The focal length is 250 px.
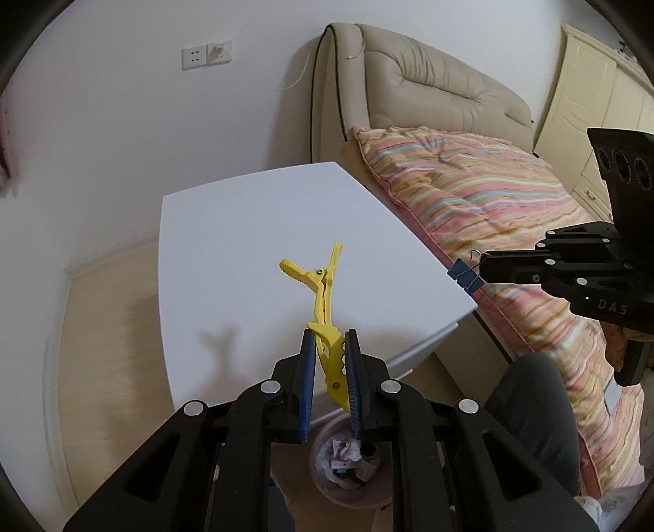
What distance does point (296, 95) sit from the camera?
769 millimetres

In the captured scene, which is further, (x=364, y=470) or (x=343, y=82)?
(x=343, y=82)

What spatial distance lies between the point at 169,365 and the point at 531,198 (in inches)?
42.50

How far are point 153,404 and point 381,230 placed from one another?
76.9cm

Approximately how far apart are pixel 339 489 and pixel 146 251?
1149 millimetres

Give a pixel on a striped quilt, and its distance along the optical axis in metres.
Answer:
(491, 197), 0.546 metres

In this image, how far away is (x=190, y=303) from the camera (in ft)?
0.773

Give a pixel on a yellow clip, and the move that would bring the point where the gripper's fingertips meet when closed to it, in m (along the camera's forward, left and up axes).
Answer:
(323, 303), offset (-0.002, 0.003, 0.022)

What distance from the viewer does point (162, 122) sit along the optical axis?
0.607 metres

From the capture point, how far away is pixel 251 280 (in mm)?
266

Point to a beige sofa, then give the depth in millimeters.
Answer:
(429, 82), 683 millimeters

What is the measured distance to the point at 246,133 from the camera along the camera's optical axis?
80.1cm

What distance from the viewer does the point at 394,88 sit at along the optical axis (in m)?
0.641

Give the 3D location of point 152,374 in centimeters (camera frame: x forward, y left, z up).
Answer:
(59.7, 55.3, -30.2)

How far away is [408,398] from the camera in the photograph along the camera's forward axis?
0.071 m

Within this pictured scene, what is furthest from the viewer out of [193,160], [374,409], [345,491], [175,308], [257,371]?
[193,160]

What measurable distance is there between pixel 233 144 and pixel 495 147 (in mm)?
1094

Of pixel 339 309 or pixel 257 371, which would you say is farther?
pixel 339 309

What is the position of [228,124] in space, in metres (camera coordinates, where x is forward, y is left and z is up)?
(0.742, 0.372, 0.559)

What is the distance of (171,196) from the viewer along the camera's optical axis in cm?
36.3

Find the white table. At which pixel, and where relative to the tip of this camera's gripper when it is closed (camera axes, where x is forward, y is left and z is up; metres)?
(254, 246), offset (0.170, 0.094, 0.074)
